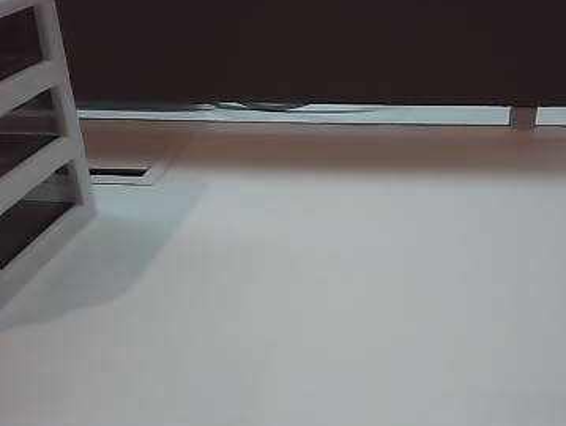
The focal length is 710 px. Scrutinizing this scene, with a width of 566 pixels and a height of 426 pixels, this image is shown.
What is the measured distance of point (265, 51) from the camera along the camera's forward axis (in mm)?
655

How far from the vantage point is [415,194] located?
0.555 m

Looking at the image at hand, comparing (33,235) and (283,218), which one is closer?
(33,235)

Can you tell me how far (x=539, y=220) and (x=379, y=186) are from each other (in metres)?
0.127

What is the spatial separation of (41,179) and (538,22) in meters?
0.415

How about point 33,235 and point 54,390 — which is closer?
point 54,390

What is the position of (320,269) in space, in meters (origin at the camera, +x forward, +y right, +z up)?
(0.460, 0.024, -0.036)

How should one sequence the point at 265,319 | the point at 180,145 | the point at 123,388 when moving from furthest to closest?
the point at 180,145 → the point at 265,319 → the point at 123,388

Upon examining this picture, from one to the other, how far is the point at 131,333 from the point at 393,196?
0.241 m

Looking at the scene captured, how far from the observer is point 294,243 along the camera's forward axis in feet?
1.607

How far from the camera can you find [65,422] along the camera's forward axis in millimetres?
339

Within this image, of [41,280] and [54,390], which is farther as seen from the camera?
[41,280]

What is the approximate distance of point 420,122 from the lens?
2.311 feet

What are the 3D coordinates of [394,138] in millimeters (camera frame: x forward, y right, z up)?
(667, 104, 69)

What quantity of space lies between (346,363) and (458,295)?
0.311 ft

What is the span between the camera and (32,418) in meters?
0.343

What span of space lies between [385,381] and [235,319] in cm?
10.0

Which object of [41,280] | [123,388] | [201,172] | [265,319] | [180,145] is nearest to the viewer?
[123,388]

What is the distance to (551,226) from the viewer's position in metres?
0.499

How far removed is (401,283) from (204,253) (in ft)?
0.441

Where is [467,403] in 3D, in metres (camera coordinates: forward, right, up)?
(0.337, 0.089, -0.092)

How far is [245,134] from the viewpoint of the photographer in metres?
0.688

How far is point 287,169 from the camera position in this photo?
609 mm
